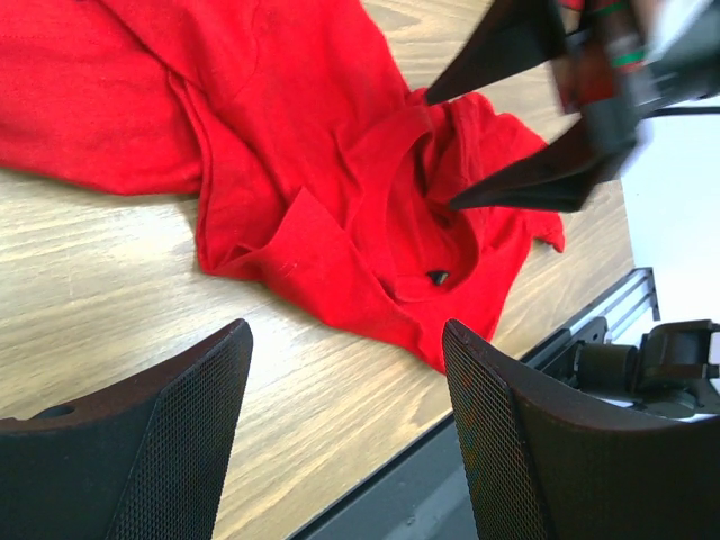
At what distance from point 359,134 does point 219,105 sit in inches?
3.84

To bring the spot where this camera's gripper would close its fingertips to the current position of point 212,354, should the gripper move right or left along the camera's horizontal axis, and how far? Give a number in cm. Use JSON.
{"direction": "left", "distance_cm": 3.2}

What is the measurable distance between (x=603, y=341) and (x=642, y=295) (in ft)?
0.634

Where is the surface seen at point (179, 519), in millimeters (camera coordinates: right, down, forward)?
(-39, 52, 93)

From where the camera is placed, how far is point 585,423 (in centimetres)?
6.3

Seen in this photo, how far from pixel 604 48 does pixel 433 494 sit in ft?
1.048

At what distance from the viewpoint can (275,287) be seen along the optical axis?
0.783ft

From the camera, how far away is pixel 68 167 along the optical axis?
179 mm

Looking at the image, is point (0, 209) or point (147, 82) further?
point (147, 82)

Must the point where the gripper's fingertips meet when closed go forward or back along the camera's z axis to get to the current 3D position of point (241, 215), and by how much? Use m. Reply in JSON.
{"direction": "forward", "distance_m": 0.083}

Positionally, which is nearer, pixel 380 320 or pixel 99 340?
pixel 99 340

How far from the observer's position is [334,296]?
0.838 ft

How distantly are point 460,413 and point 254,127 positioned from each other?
0.546ft

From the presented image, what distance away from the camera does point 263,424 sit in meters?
0.254

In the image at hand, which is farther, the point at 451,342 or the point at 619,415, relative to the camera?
the point at 451,342

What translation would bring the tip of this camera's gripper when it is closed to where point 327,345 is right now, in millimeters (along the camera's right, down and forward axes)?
(-16, 27, 138)

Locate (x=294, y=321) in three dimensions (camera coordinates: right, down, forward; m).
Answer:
(-0.042, 0.028, 0.271)

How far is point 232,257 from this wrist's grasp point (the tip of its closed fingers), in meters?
0.105

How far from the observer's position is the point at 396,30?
1.140ft

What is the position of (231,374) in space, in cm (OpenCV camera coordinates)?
(-3.8, 2.9, 12.8)

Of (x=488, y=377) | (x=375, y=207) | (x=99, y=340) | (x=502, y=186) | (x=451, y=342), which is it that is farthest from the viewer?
(x=375, y=207)

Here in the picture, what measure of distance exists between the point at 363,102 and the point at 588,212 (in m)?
0.420

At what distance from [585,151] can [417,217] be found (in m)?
0.154

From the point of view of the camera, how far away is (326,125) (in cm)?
27.0

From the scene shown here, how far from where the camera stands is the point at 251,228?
0.239 metres

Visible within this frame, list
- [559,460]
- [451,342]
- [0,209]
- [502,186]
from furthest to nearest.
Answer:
[502,186]
[0,209]
[451,342]
[559,460]

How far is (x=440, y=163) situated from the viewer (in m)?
0.327
